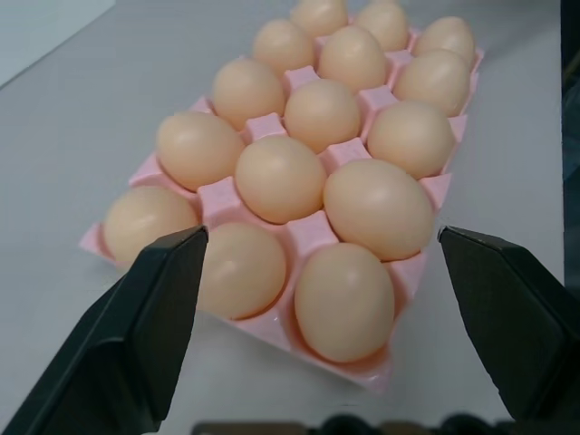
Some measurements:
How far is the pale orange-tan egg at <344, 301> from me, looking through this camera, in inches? 4.7
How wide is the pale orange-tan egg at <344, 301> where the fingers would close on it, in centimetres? 3.6
